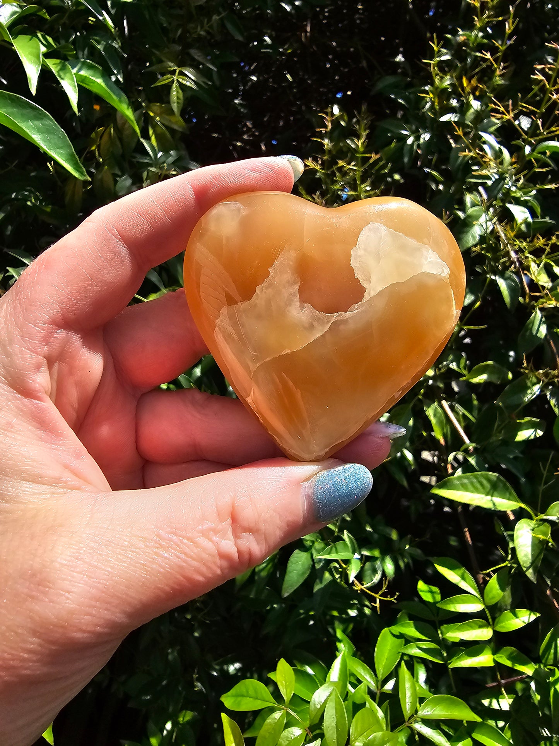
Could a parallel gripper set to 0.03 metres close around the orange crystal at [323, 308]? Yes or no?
no
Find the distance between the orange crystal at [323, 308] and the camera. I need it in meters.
0.204
